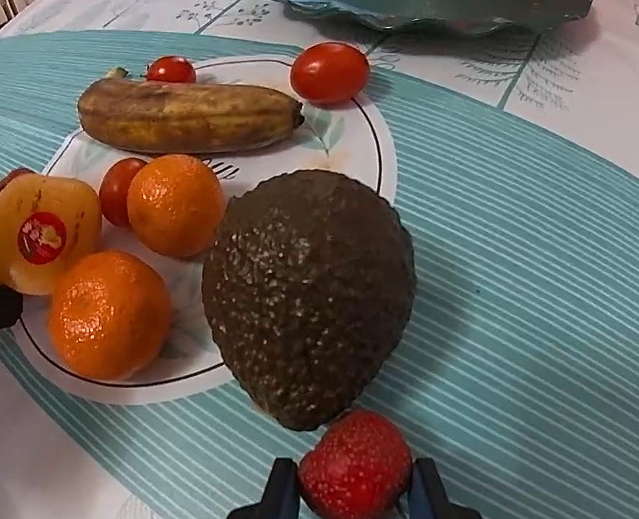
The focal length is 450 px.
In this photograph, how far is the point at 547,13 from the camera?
0.221 metres

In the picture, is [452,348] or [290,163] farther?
[290,163]

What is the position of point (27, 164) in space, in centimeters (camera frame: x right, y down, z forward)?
(-18.7, -7.2, 23.8)

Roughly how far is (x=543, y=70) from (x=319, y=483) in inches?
9.61

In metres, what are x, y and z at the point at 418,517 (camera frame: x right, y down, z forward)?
(0.024, 0.062, 0.092)

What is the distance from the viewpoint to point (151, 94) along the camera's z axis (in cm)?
18.9

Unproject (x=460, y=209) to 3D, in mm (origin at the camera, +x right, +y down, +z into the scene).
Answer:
(56, -22, 172)

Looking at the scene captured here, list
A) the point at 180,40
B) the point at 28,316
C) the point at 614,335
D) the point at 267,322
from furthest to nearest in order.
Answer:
the point at 180,40, the point at 28,316, the point at 614,335, the point at 267,322

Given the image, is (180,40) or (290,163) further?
(180,40)

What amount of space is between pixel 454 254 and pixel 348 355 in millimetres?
77

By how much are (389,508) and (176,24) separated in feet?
1.115

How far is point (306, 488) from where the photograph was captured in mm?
104

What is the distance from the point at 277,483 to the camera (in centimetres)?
9.7

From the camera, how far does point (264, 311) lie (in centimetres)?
10.4

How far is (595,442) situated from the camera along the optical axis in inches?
4.70

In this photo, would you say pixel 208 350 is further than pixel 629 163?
No

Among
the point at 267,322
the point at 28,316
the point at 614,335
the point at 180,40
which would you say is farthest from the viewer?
the point at 180,40

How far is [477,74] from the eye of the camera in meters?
0.218

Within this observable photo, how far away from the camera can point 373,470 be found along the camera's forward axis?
3.97 inches

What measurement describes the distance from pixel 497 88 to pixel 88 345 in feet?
0.727

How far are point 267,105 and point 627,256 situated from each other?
6.45 inches

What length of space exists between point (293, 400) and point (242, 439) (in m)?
0.044

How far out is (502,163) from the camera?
183mm
